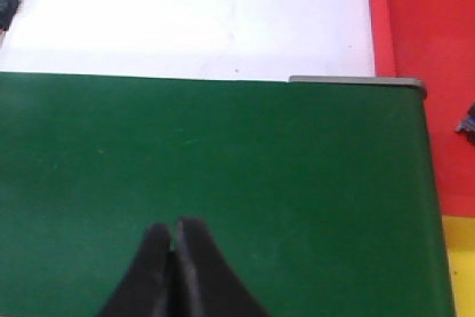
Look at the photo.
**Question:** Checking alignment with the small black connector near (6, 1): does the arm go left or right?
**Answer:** left

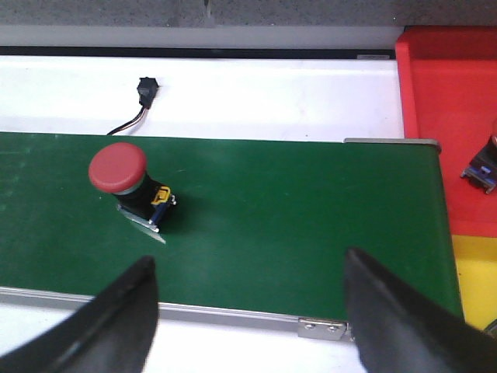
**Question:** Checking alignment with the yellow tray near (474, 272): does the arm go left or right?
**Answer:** right

